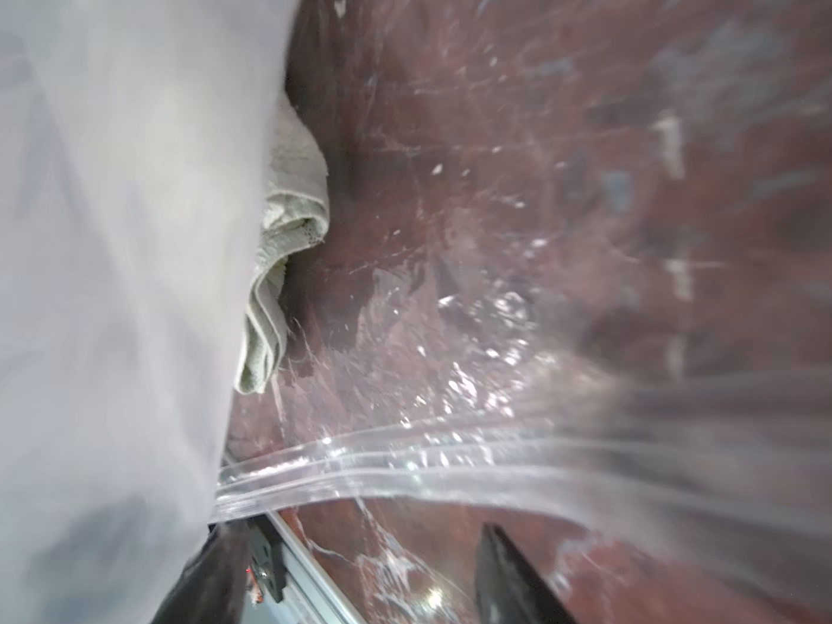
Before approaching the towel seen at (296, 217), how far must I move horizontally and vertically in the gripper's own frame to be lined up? It's 2.8 cm to the left and 4.7 cm up.
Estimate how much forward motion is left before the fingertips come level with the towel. That'd be 9.6 cm.
